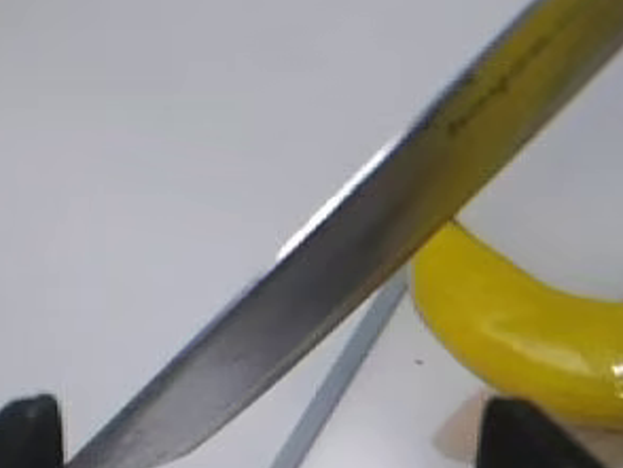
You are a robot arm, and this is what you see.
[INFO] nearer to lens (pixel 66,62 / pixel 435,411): pixel 435,411
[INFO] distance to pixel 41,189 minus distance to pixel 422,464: 61 millimetres
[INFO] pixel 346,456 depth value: 330 millimetres
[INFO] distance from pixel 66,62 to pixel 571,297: 211 millimetres
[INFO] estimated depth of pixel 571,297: 305 millimetres
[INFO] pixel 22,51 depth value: 404 millimetres
